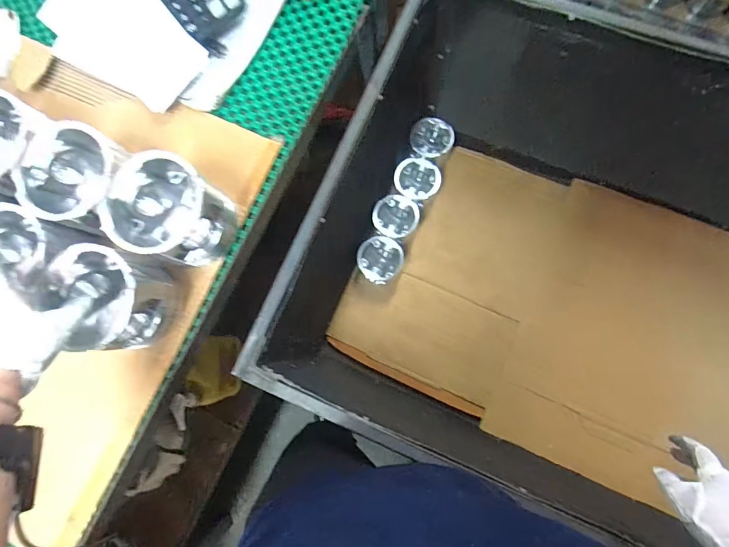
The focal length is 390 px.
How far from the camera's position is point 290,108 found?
53.5cm

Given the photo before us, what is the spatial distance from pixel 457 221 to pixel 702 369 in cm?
84.9

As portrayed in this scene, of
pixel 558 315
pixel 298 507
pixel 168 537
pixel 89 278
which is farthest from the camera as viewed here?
pixel 558 315

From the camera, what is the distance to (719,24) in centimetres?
119.1

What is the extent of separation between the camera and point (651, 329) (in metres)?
1.18

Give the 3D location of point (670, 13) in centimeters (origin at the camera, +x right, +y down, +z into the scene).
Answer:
(92.2, -78.3, 116.0)

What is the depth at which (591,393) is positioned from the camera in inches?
54.15

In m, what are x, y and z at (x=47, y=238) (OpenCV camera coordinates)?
(-0.351, -0.039, 0.428)

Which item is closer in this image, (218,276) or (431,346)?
(218,276)

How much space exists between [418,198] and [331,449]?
2.162 feet

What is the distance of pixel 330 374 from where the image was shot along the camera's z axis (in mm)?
1072

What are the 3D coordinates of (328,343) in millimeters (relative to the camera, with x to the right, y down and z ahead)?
(-102, 197, 1091)

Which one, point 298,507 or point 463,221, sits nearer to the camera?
point 298,507

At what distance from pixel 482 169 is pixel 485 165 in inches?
0.61

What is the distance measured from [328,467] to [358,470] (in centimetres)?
6.7

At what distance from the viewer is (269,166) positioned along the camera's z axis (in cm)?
51.9

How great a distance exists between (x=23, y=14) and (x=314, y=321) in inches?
32.53

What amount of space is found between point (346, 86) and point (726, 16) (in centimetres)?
117.3

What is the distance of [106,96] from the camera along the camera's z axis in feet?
1.82

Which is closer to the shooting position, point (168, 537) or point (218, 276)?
point (218, 276)

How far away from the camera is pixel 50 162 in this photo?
1.492 feet

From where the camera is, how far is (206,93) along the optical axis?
1.764 feet

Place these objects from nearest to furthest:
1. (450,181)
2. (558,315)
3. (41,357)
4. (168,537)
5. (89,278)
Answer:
1. (41,357)
2. (89,278)
3. (168,537)
4. (450,181)
5. (558,315)
